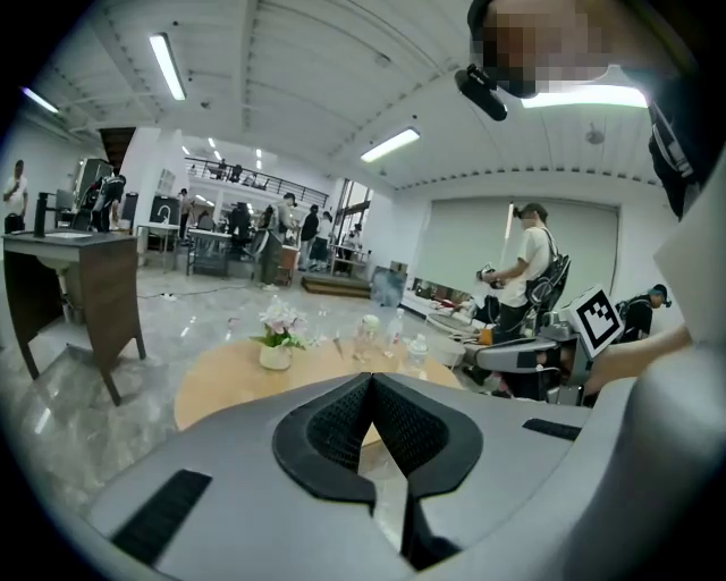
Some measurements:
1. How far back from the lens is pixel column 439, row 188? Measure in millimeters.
Somewhere near 3206 millimeters.
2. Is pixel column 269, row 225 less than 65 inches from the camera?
No.
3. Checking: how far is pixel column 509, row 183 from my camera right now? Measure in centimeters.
Pixel column 509, row 183 sits about 206.1 centimeters away.
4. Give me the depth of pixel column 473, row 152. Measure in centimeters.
195.6 centimeters or so.
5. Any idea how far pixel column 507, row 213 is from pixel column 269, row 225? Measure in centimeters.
Roughly 397.8 centimeters.
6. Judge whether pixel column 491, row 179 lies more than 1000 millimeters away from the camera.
Yes.
